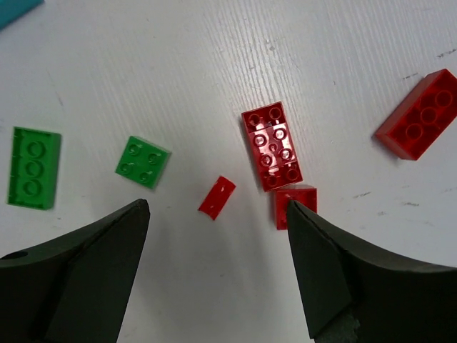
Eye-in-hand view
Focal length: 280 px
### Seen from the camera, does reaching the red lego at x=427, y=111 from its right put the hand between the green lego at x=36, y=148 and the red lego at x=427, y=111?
no

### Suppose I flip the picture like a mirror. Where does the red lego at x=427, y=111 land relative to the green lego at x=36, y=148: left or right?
left

